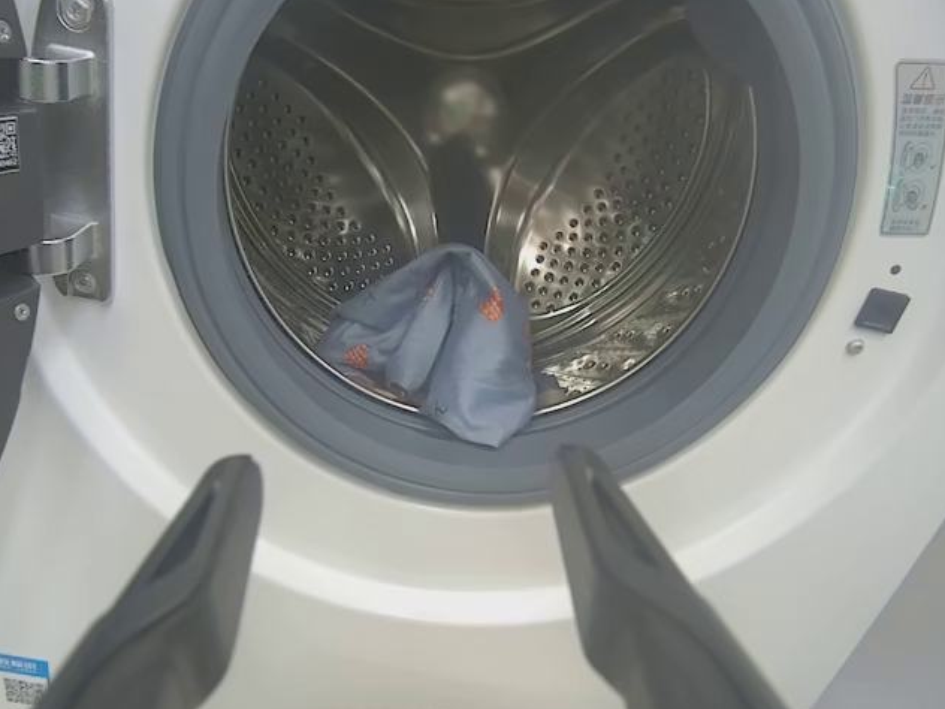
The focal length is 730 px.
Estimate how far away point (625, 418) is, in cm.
41.2
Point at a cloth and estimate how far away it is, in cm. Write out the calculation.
Location: (441, 341)
Edge pixels: (369, 286), (537, 384)
Size in pixels = √((537 - 369)² + (384 - 286)²) = 194 px
Physical size ≈ 13.2 cm
Distance = focal length × physical size / size in pixels = 730 × 13.2 / 194 = 49.7 cm
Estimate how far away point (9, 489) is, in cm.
38.4
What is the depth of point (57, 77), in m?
0.28
